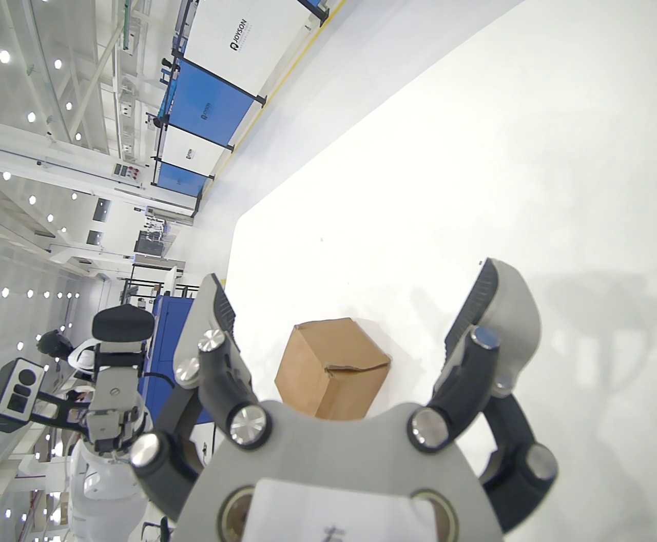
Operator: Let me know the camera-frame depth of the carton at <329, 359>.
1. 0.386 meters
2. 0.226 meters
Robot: 2. 0.226 meters
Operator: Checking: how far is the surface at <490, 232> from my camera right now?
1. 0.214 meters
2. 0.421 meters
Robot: 1. 0.214 meters
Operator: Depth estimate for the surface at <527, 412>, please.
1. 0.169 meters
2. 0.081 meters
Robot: 1. 0.169 meters
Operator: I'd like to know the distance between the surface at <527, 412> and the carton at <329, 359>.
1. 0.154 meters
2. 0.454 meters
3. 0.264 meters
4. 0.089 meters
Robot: 1. 0.154 meters
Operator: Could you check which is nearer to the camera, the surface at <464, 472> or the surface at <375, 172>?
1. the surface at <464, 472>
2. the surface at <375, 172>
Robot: 1. the surface at <464, 472>
